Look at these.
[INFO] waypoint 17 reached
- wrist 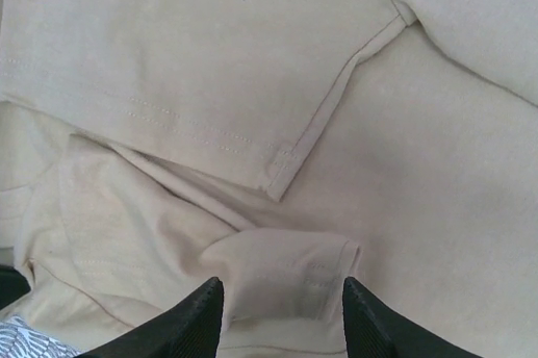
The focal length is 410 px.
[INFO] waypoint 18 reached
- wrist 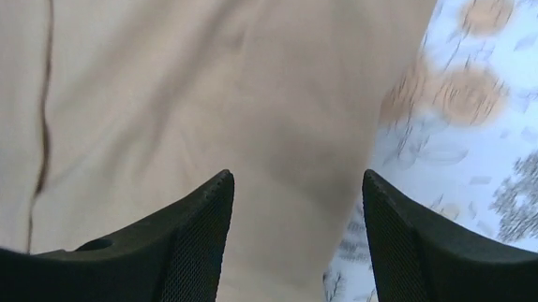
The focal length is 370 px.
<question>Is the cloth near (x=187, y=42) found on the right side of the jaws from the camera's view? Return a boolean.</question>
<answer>False</answer>
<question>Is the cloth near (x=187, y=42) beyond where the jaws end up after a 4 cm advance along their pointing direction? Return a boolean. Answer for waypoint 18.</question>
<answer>True</answer>
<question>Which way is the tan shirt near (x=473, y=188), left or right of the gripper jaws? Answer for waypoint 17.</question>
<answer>Right</answer>
